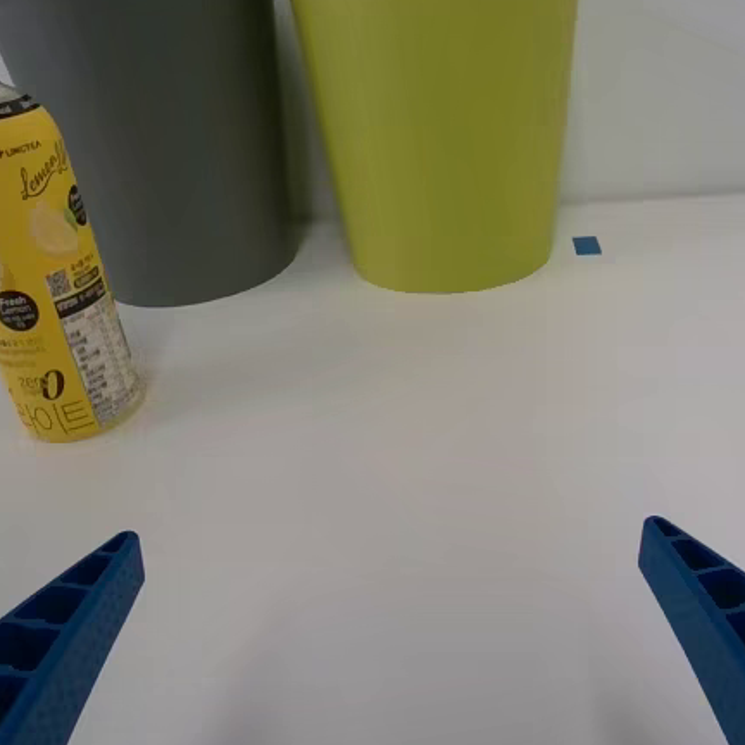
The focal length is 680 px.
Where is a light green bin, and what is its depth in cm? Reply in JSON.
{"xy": [442, 80], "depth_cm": 39.2}
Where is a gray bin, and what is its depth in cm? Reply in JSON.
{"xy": [166, 99], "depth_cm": 42.3}
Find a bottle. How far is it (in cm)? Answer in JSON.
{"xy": [49, 309], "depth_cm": 32.1}
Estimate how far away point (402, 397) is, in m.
0.37
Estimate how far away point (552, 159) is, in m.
0.45
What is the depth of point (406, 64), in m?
0.39
